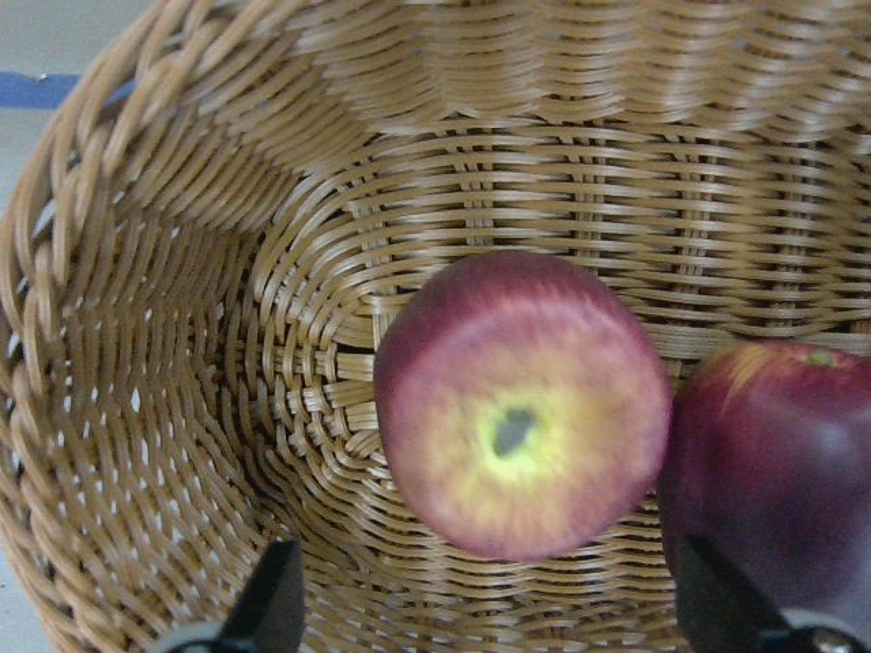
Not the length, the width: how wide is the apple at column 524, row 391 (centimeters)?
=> 7.1 cm.
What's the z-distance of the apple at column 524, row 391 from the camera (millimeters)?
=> 136 mm.
